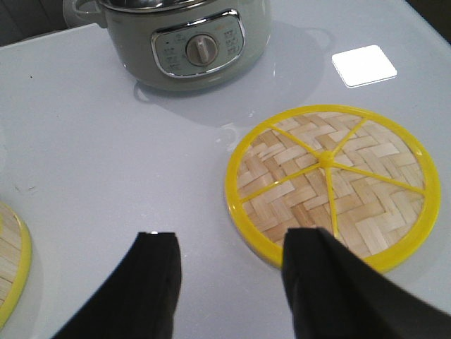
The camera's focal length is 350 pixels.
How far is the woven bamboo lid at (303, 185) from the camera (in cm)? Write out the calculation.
True span ≈ 21.6 cm
Edges: (225, 181), (439, 192)
Apparent span = √((439 - 225)² + (192 - 181)²) = 214 px
Distance = focal length × true span / apparent span = 350 × 21.6 / 214 = 35.3 cm
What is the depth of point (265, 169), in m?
0.383
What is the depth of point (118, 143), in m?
0.486
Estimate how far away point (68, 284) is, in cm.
37.0
